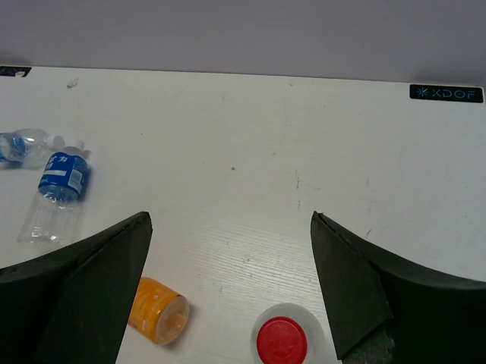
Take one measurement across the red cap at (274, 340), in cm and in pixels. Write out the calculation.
Physical size ≈ 3.0 cm
Endpoints: (257, 340), (306, 340)
Apparent size = 306 − 257 = 49 px
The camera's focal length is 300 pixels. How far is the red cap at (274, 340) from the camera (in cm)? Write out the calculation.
Depth = focal length × physical size / apparent size = 300 × 3.0 / 49 = 18.4 cm
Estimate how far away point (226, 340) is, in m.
0.394
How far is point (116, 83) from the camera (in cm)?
66.2
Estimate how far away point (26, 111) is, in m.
0.677
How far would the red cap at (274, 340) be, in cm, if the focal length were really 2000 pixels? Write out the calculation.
Depth = focal length × physical size / apparent size = 2000 × 3.0 / 49 = 122.4 cm
